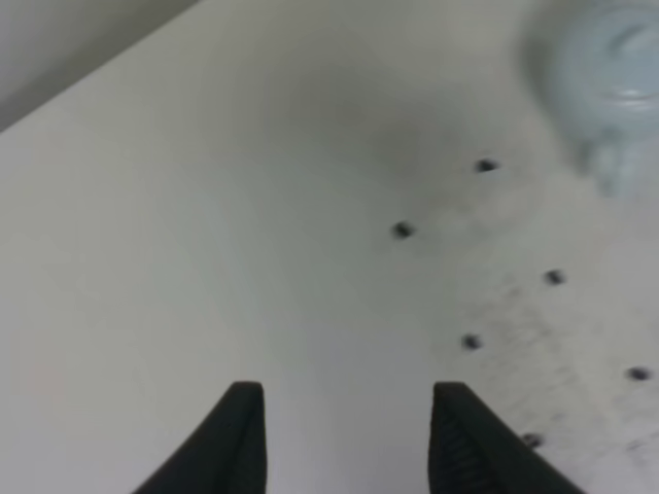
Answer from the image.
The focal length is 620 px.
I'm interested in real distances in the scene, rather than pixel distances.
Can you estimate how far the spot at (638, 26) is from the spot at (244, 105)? 24.5 centimetres
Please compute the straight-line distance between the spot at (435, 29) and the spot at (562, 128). 10.0 centimetres
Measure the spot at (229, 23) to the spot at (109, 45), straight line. 14.7 centimetres
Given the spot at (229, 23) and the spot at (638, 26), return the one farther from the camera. the spot at (229, 23)
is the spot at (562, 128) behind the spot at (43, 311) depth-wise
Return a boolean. false
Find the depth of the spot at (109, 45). 52.3 centimetres
